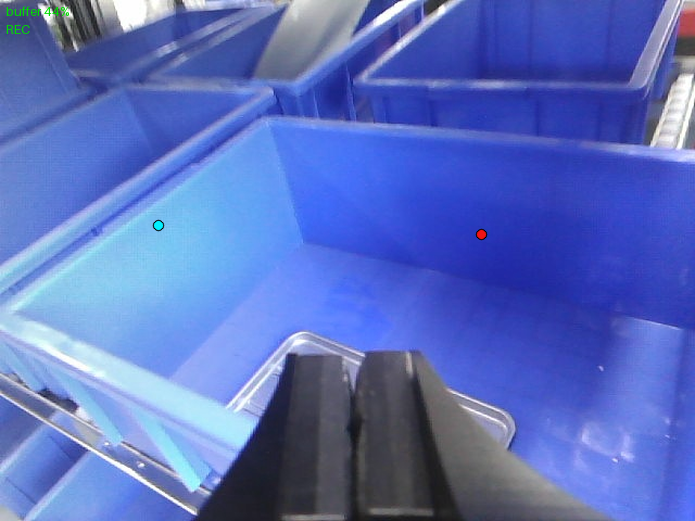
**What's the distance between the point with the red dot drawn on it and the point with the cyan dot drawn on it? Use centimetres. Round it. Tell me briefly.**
Estimated: 31 centimetres.

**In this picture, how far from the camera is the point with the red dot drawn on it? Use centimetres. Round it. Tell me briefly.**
Around 52 centimetres.

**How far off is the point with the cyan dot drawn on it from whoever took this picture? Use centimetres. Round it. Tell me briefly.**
About 51 centimetres from the camera.

